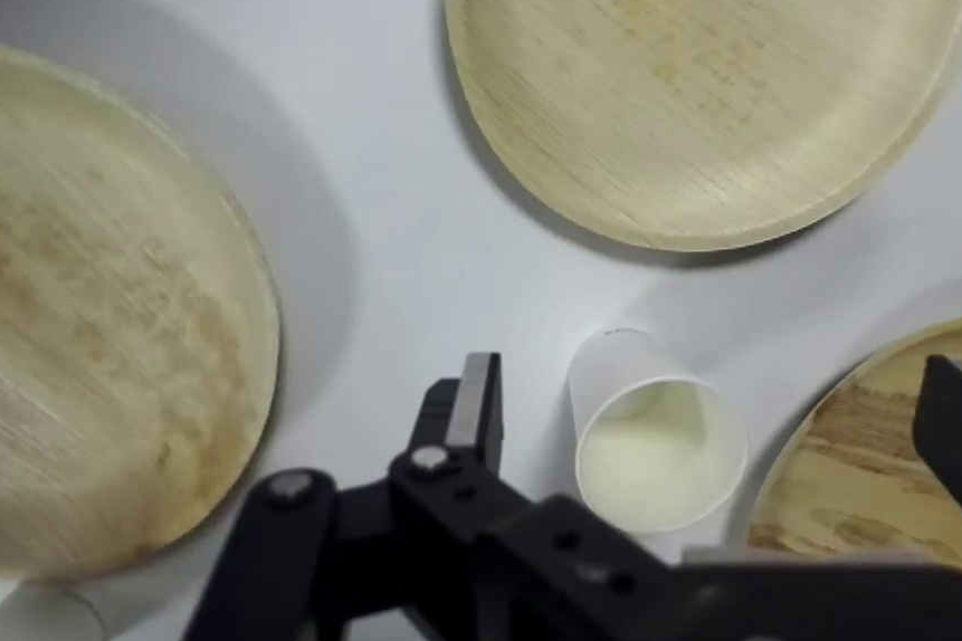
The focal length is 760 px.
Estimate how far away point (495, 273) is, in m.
0.389
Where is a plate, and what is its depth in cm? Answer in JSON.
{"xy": [703, 32], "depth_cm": 36.3}
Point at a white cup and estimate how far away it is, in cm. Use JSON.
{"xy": [663, 446], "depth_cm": 40.7}
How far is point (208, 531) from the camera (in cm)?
41.1
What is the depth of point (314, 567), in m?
0.091
